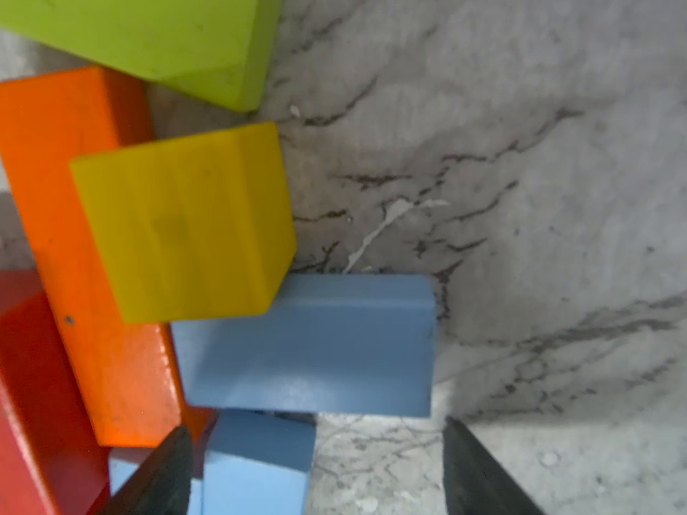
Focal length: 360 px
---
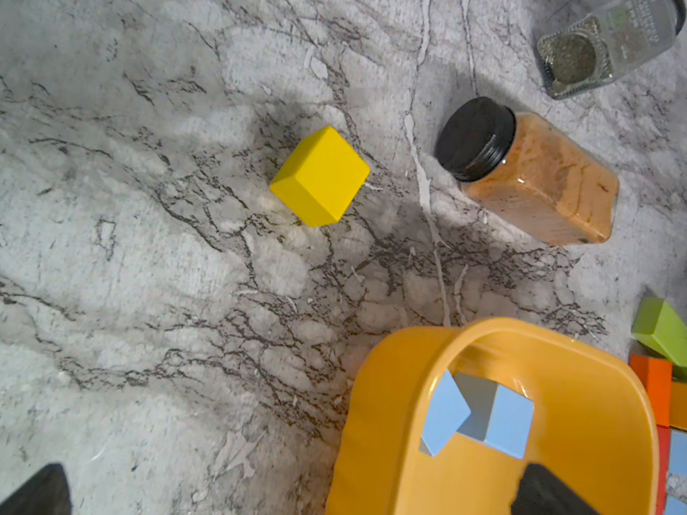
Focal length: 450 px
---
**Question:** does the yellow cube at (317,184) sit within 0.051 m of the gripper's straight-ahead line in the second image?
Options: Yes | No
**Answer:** Yes

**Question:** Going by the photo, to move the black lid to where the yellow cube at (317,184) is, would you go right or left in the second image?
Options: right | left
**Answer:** left

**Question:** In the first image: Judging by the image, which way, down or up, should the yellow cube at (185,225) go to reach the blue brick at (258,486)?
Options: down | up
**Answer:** down

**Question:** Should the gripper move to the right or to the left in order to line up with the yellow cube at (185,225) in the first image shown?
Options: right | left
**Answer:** left

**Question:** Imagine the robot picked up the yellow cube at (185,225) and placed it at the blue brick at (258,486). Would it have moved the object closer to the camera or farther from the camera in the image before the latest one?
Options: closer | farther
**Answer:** farther

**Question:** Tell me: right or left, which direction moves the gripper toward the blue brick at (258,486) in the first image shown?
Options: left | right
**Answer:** left

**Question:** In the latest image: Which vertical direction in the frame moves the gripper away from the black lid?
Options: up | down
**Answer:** down

